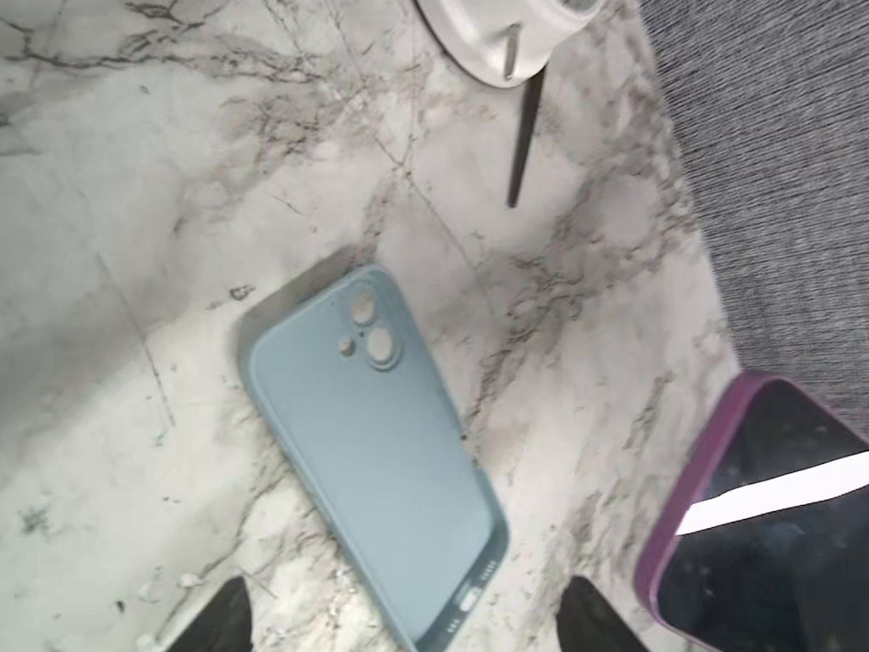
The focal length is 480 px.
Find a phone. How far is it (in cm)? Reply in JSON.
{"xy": [342, 376], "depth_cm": 19.5}
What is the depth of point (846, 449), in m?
0.132
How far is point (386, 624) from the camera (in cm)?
19.9
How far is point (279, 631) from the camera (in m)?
0.170
